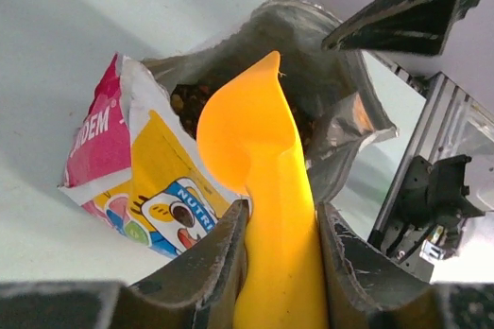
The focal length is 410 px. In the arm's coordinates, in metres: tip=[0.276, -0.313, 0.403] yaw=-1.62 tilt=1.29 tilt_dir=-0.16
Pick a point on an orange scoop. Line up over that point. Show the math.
Orange scoop: at (249, 144)
Where the gripper would land: (286, 208)
Error right in the image: about -0.014 m
Error up in the image: about 0.023 m
Image right, in the arm's axes = (cos(yaw), sin(yaw)) = (cos(-1.62), sin(-1.62)) = (-0.049, -0.999)
Image up, in the arm's axes = (-sin(yaw), cos(yaw)) = (0.999, -0.049)
Move = error right * image right + error up * image up = -0.014 * (-0.049, -0.999) + 0.023 * (0.999, -0.049) = (0.024, 0.013) m
Goal = tip + move = (0.276, -0.313) + (0.024, 0.013) = (0.300, -0.300) m
Length of the move = sqrt(0.024^2 + 0.013^2) = 0.027 m
Lined up before the move (within 0.02 m)? 0.027 >= 0.02, so no
